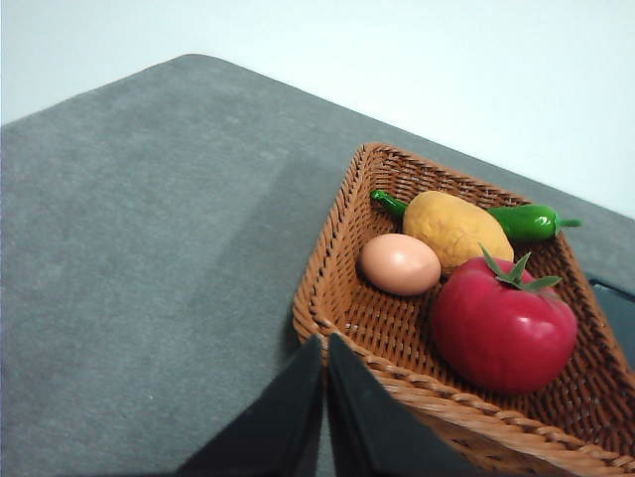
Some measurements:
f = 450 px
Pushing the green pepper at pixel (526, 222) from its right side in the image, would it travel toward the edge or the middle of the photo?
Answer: the middle
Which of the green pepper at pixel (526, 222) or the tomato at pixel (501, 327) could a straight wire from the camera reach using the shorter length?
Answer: the tomato
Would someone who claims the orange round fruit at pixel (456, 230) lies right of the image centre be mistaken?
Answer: no
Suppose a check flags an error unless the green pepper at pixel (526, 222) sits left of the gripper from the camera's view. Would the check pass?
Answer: no
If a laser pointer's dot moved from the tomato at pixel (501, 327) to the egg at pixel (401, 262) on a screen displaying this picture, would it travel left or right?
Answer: left
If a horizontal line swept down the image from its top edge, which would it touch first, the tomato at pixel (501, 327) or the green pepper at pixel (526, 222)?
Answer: the green pepper
